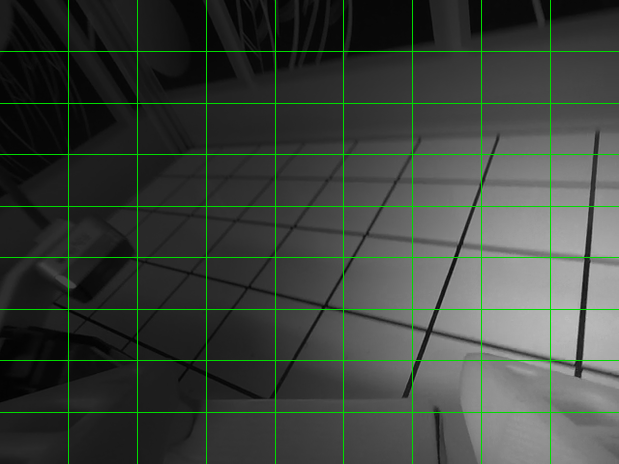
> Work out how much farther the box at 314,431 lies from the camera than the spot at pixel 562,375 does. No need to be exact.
10 centimetres
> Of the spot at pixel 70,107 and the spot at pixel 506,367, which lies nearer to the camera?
the spot at pixel 506,367
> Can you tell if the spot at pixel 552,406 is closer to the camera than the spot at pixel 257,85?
yep
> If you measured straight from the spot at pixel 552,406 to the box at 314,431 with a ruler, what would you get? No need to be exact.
13 centimetres
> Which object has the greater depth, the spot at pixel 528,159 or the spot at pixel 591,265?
the spot at pixel 528,159
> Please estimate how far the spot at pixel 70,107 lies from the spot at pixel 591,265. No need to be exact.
80 centimetres
